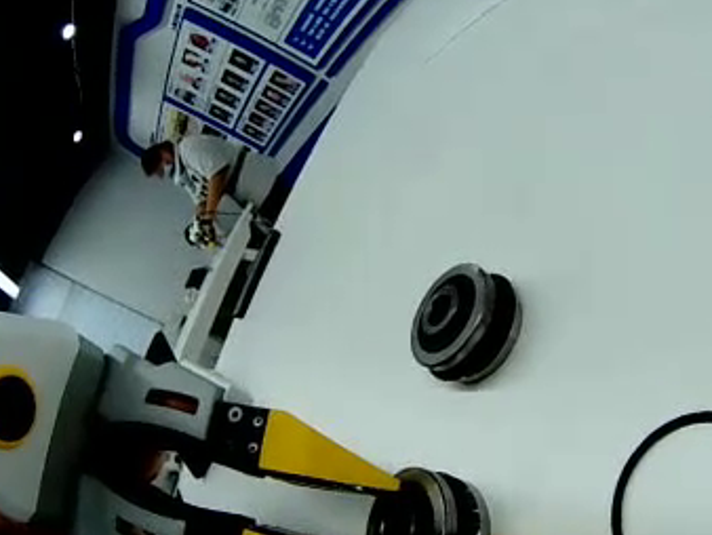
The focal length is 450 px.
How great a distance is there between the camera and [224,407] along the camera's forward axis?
145mm

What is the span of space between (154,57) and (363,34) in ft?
5.459

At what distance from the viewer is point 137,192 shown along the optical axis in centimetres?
412.9

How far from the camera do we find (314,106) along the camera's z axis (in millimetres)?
2965

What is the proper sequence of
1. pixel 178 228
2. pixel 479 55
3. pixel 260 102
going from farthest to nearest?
pixel 178 228, pixel 260 102, pixel 479 55

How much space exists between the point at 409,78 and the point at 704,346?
1.607 feet

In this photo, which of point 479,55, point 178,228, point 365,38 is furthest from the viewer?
point 178,228

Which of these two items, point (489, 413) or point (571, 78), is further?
point (571, 78)

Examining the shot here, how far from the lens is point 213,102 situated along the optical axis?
3195mm

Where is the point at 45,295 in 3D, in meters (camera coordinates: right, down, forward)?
(-3.064, 0.140, 3.605)

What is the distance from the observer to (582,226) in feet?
0.465

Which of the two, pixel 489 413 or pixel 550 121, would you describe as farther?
pixel 550 121

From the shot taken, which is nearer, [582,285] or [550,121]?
[582,285]

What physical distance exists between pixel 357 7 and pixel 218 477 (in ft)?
7.967

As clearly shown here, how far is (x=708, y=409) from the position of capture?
7.3cm

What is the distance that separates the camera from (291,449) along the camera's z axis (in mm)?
131

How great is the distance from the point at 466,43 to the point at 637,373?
0.384m

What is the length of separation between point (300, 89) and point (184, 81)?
982 millimetres

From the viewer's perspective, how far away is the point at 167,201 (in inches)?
165.69

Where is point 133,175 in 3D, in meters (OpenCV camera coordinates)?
(-2.297, -1.001, 4.149)

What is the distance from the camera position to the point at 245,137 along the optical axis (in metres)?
3.489

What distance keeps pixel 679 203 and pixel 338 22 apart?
261.5 centimetres

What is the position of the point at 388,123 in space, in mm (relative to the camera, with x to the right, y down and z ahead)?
(32, -157, 468)
